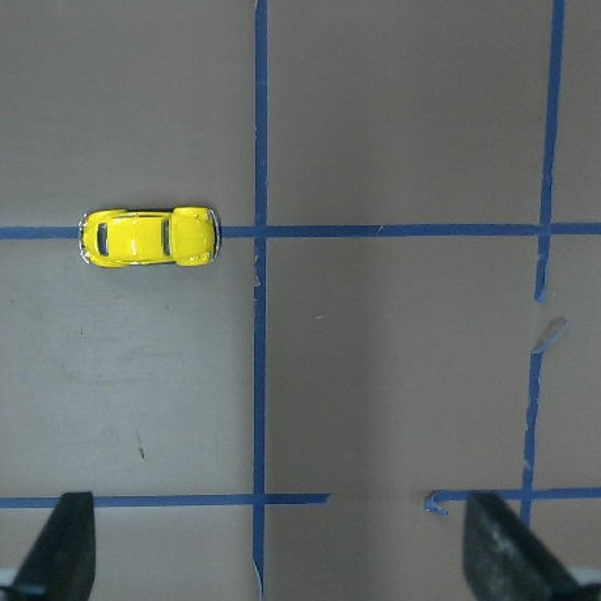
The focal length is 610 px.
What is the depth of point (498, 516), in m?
0.13
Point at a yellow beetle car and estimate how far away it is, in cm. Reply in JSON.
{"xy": [181, 235], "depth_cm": 47.8}
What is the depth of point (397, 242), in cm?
51.4
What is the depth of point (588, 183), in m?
0.51
